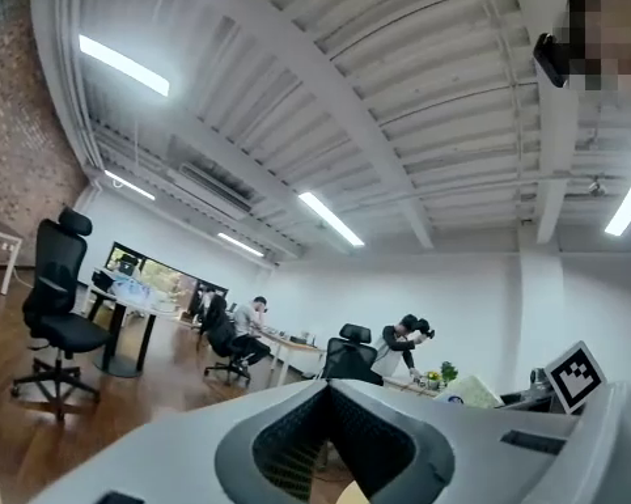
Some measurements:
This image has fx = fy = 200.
1. The surface at (269, 257) or the surface at (164, 177): which one is nearer the camera?
The surface at (164, 177).
2. Which is closer: the surface at (326, 193), the surface at (237, 119)?
The surface at (237, 119).
3. closer to camera: the surface at (360, 293) or the surface at (278, 265)?
The surface at (360, 293).
4. In three-dimensional space, how far apart are the surface at (269, 257) and the surface at (164, 177)?
About 10.5 feet.
5. Give the 3D distance separating the surface at (326, 193) and the surface at (360, 293).
About 5.9 feet.
6. what is distance of the surface at (241, 325) to the camera
About 8.1 feet.
7. Please determine how far apart the surface at (241, 325) and the surface at (278, 265) are.
About 10.4 feet.
